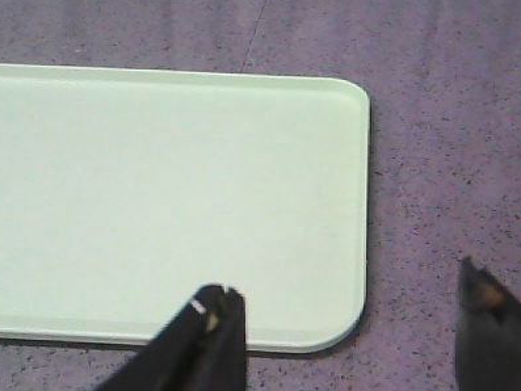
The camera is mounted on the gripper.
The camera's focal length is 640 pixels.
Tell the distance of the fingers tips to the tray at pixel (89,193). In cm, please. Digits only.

36

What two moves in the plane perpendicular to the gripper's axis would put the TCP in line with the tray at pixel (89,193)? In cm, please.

left by 17, down by 11

